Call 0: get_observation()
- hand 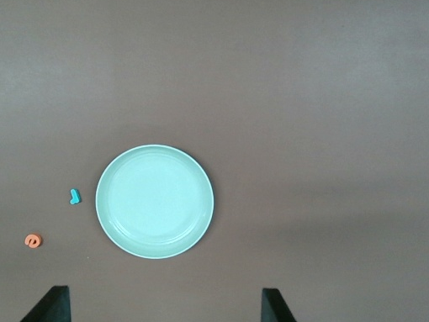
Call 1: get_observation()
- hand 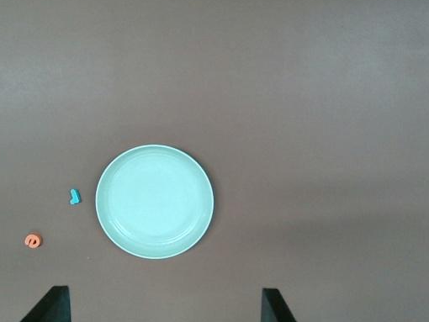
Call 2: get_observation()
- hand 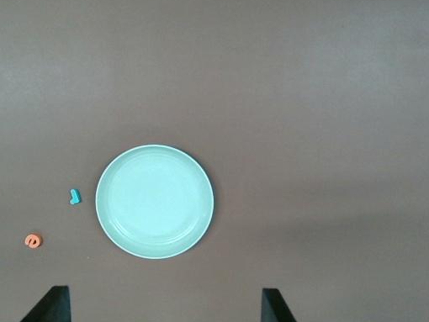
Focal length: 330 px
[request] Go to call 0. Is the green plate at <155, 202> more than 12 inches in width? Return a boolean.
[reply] False
